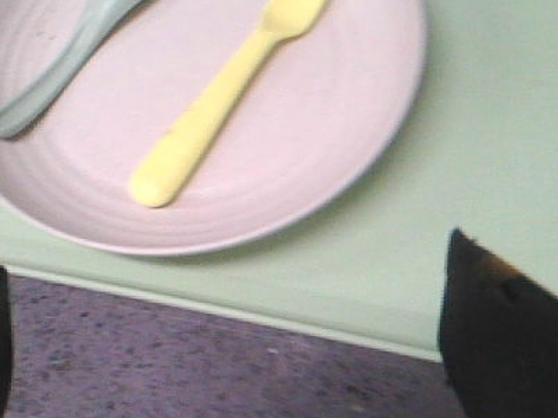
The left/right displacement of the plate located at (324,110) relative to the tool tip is 2.0in right.
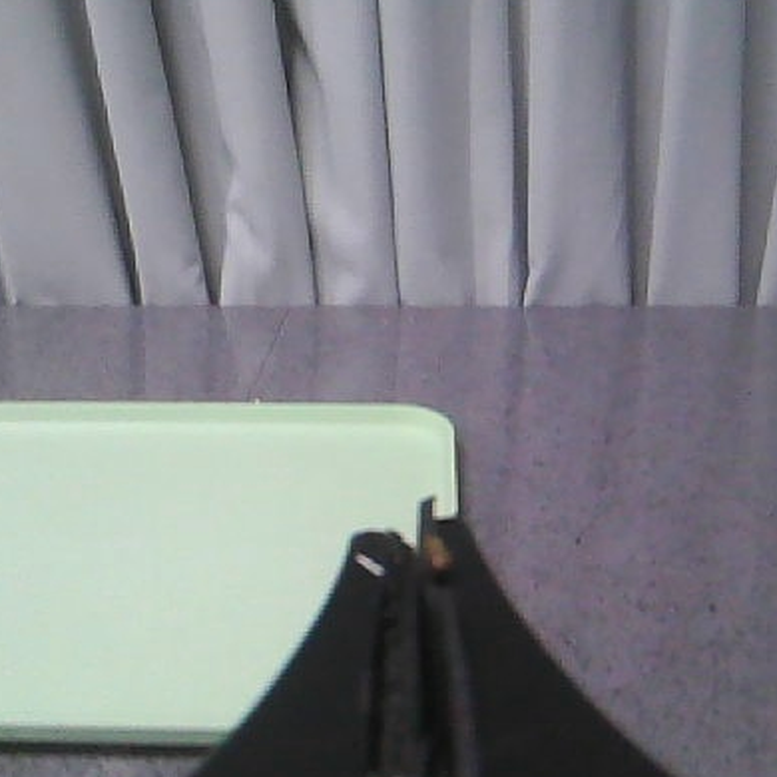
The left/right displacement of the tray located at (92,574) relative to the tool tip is 5.4in left.
